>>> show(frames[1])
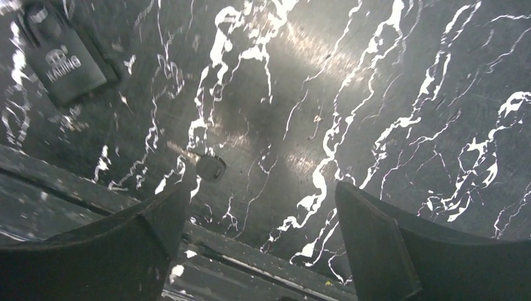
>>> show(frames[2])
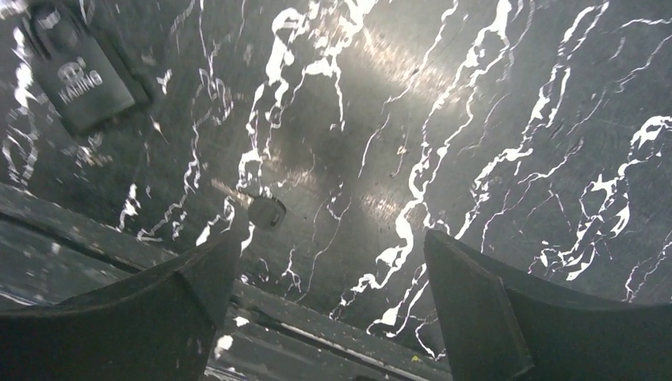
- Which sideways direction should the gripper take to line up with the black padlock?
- left
